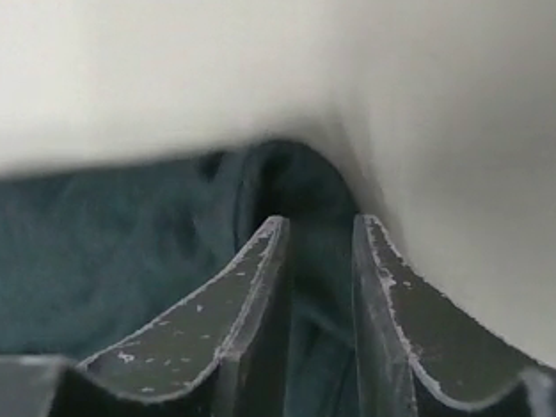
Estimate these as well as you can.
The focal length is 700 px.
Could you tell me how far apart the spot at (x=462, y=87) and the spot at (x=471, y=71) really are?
0.4 cm
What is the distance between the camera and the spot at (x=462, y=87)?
15.0 cm
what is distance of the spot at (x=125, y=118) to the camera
21.4 cm
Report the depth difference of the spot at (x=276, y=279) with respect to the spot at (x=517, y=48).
-3.0 cm
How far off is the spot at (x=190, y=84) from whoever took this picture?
19.6 cm
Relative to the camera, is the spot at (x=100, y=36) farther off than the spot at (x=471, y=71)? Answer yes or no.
Yes
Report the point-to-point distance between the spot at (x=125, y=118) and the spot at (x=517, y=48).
12.1 cm
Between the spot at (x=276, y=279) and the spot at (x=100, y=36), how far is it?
13.2 cm
